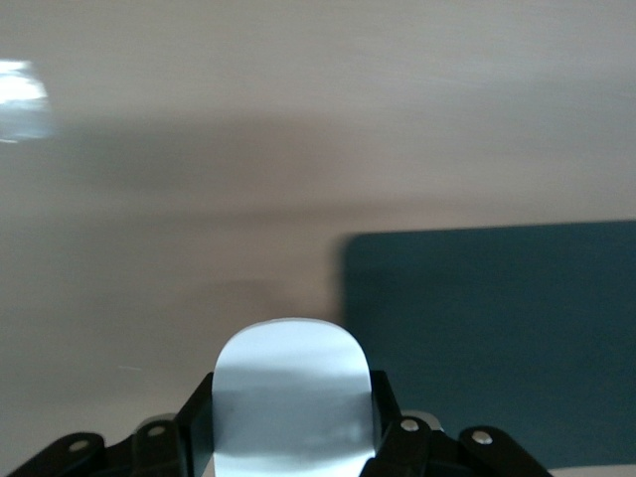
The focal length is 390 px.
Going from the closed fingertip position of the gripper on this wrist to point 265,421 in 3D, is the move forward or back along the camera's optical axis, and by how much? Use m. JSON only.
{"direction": "back", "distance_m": 0.026}

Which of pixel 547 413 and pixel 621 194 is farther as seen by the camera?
pixel 547 413

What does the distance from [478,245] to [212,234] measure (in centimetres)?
13.1

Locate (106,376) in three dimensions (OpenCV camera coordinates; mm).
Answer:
(-117, 73, 208)

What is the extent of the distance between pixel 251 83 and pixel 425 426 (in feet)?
0.477

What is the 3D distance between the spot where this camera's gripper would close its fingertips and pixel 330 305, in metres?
0.048

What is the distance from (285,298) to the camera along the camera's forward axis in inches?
7.77

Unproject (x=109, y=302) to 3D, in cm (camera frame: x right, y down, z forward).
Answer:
(-10.7, 3.0, 19.4)

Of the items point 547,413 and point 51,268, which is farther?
point 547,413

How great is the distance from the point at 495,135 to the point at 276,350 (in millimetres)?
134

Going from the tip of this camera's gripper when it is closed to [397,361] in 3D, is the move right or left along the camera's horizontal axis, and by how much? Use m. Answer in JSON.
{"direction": "right", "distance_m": 0.053}

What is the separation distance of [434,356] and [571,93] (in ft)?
0.471

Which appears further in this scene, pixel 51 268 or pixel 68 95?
pixel 51 268

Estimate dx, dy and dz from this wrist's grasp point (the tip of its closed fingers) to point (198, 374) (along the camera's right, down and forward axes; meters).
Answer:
(-0.057, 0.010, 0.046)

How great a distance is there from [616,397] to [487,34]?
8.50 inches

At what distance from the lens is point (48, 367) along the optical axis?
20.5cm

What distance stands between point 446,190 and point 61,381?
0.226 metres

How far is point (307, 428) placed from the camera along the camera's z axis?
140 millimetres

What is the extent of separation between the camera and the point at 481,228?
188mm

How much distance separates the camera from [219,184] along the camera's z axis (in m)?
0.177

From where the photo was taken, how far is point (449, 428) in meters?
0.227

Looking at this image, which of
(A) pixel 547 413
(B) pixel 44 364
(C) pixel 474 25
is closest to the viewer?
(C) pixel 474 25

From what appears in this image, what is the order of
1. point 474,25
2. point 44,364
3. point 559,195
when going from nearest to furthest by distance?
point 474,25 < point 559,195 < point 44,364

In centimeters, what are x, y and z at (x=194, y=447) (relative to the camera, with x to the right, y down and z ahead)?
(-4.0, 6.5, 12.1)

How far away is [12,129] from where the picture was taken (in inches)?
6.57

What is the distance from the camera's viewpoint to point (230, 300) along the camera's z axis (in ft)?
0.645

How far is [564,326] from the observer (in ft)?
0.680
